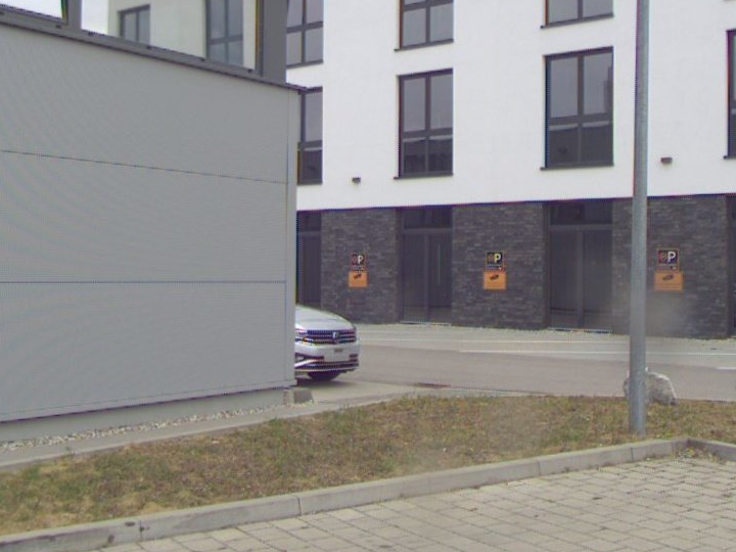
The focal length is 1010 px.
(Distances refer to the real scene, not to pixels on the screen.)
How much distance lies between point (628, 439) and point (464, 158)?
17354 mm

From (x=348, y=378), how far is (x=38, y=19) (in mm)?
6321

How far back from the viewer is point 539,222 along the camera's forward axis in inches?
926

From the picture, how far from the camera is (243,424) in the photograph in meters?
8.35

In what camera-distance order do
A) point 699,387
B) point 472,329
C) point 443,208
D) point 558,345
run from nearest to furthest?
1. point 699,387
2. point 558,345
3. point 472,329
4. point 443,208

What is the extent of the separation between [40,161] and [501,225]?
17.0 meters

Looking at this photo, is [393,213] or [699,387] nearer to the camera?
[699,387]

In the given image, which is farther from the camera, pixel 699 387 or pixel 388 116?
pixel 388 116

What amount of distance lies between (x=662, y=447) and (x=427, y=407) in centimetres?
217

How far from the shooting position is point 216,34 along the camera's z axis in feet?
97.0

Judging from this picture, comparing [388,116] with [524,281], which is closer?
[524,281]

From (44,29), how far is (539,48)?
17.1m

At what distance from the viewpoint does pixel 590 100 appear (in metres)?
23.1

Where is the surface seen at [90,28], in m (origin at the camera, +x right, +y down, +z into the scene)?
(-2.42, -2.08, 8.60)

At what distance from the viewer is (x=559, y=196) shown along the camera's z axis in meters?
23.6

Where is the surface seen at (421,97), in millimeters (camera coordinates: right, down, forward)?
(1335, -4344, 25414)

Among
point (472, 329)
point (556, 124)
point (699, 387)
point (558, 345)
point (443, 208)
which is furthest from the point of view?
point (443, 208)

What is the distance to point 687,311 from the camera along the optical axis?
2148 cm

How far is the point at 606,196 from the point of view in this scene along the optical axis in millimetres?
22463

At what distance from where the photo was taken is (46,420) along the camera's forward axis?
27.2 feet

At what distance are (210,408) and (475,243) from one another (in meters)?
15.4

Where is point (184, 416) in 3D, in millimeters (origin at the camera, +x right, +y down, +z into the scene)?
(-1721, 1254, 9326)

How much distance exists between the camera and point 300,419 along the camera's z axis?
28.4 ft
